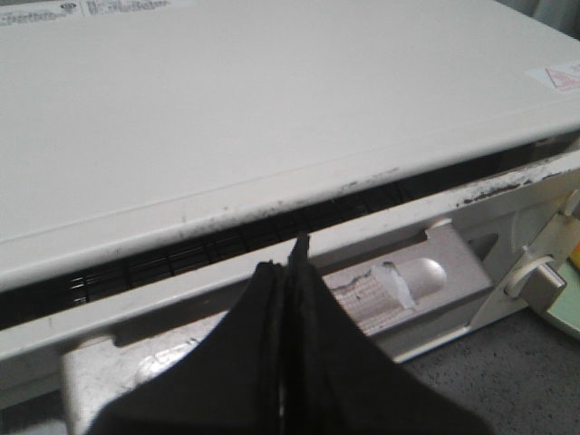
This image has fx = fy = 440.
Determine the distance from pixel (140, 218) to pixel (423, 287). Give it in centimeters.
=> About 10.7 centimeters
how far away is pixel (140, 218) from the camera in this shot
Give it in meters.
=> About 0.165 meters
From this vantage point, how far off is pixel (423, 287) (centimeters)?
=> About 16.2 centimeters
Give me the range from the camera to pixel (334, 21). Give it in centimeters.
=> About 29.4 centimeters
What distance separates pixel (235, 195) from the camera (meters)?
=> About 0.173 meters
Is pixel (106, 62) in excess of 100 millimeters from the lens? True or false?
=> True
